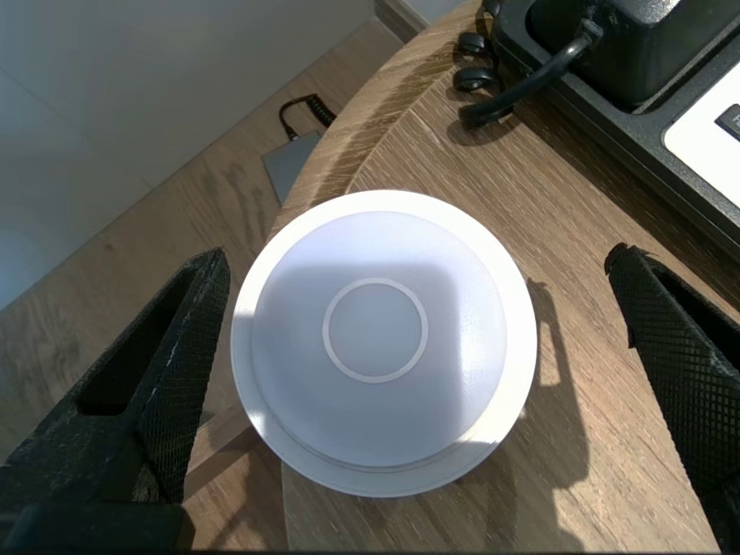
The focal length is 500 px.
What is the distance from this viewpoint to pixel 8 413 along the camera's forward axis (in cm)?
79.6

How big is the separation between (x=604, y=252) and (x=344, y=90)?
0.750 m

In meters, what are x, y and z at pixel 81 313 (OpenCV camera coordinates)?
(-0.483, 0.060, 0.823)

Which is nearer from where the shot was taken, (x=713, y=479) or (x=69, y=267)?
(x=713, y=479)

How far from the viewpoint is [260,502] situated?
247mm

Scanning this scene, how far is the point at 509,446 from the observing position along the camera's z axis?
15.7 centimetres

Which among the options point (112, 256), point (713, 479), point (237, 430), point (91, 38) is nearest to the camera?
point (713, 479)

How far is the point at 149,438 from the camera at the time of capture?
72mm

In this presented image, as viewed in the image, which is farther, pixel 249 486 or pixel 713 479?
pixel 249 486

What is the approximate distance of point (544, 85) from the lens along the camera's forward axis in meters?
0.158

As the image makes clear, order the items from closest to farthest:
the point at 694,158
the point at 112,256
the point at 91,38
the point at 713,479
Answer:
the point at 713,479
the point at 694,158
the point at 91,38
the point at 112,256

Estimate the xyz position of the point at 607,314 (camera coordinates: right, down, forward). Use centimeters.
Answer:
(7.7, 1.2, 16.1)

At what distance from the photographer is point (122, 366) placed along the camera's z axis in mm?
81

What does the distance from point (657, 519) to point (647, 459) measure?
0.057 ft

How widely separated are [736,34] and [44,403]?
953mm

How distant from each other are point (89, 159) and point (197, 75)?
0.199 m

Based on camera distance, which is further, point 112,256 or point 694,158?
point 112,256

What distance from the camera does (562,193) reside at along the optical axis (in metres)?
0.178

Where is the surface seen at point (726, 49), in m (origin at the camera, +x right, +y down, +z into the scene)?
(0.109, -0.070, 0.152)

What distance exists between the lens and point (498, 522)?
0.154 metres

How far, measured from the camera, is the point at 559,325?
0.162 m

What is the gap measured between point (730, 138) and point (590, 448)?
0.103 m

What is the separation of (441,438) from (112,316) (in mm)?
827
